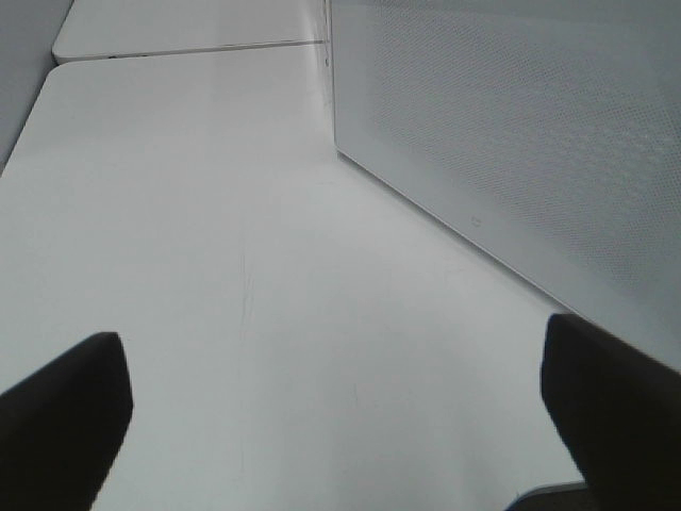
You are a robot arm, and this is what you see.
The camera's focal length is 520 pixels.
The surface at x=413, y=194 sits 489 mm from the camera.
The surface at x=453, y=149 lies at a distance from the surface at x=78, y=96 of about 474 mm.
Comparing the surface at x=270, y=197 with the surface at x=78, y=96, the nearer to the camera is the surface at x=270, y=197.
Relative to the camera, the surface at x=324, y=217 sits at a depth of 491 mm.
